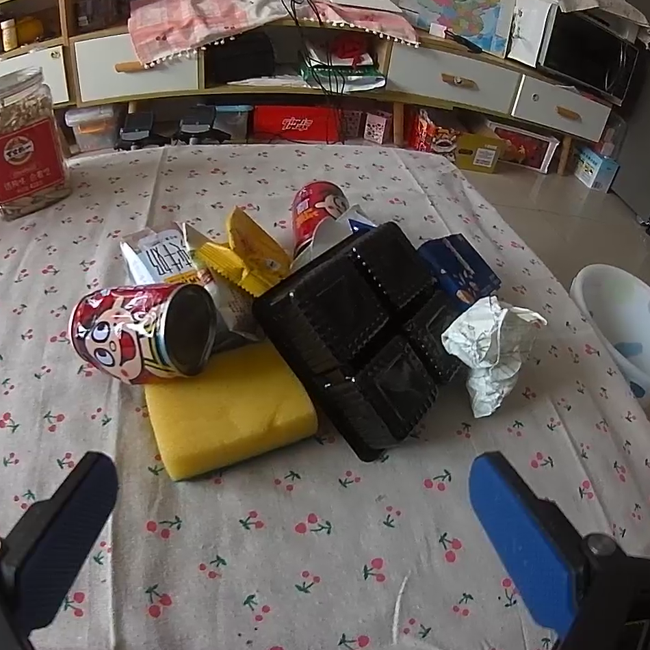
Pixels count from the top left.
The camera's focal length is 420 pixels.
Q: Which side edge of the image, right or left, would the yellow sponge reach if pushed sideways along the longest route out?
A: left
B: right
A: B
Q: Would the blue carton at 459,267 be left of centre in a horizontally flipped copy of this image?
A: no
B: yes
A: B
Q: If arms enter from the left and right edges of the photo and the nearer arm always does the grasp, should the left arm take the yellow sponge?
A: no
B: yes
A: B
